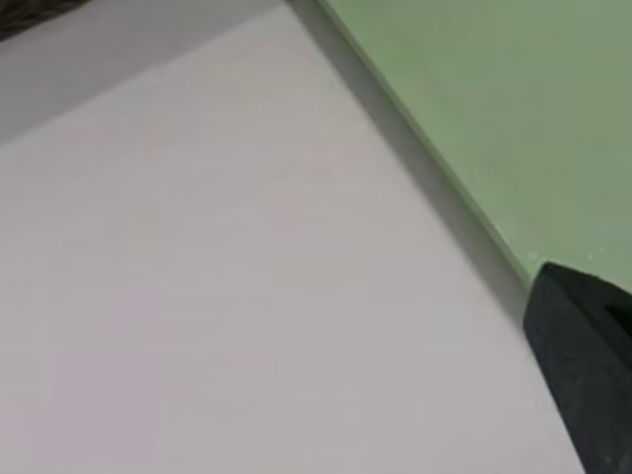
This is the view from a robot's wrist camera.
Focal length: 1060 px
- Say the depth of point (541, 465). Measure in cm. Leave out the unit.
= 33.8
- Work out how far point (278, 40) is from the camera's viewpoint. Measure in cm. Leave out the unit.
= 42.4
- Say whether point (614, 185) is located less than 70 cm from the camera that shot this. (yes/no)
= yes
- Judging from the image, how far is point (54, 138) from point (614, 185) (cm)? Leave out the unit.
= 19.9
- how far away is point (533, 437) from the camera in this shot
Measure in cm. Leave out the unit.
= 34.2
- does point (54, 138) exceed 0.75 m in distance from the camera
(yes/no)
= no
